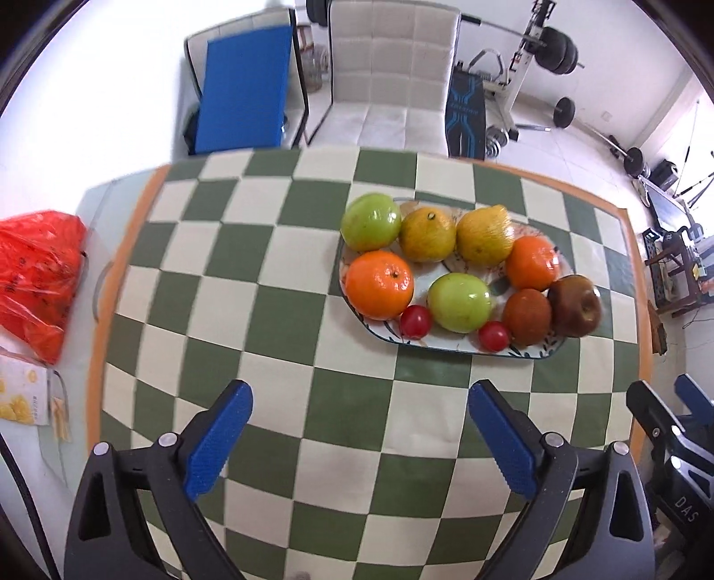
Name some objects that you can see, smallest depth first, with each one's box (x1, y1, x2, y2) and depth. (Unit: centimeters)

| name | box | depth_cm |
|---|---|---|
| dark brown apple | [548, 274, 602, 337] | 19.4 |
| orange fruit | [502, 289, 552, 347] | 21.5 |
| green apple | [428, 273, 492, 334] | 21.9 |
| orange fruit | [344, 250, 414, 320] | 22.1 |
| small red fruit | [478, 321, 510, 352] | 22.5 |
| orange fruit | [505, 236, 560, 292] | 22.9 |
| green apple | [340, 192, 402, 252] | 22.9 |
| yellow lemon | [457, 205, 515, 267] | 22.9 |
| yellow lemon | [399, 207, 457, 262] | 23.3 |
| small red fruit | [399, 305, 433, 340] | 23.4 |
| oval patterned plate | [337, 198, 573, 359] | 24.5 |

